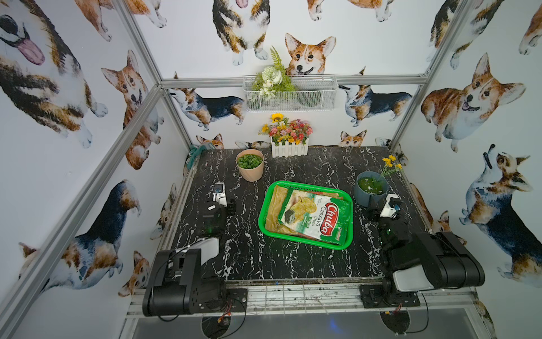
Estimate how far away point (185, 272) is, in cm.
44.4
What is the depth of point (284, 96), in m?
0.872
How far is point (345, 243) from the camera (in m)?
0.787
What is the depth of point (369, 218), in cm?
81.5
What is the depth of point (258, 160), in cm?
103.4
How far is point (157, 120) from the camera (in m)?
0.933
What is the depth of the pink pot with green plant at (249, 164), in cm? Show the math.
Physical size ≈ 16.3 cm
Opposite edges: (249, 149), (249, 180)
Size in pixels = 180 - 149 = 31 px
Focal length ≈ 210 px
Distance = focal length · physical size / size in pixels = 210 · 16.3 / 31 = 110.4 cm
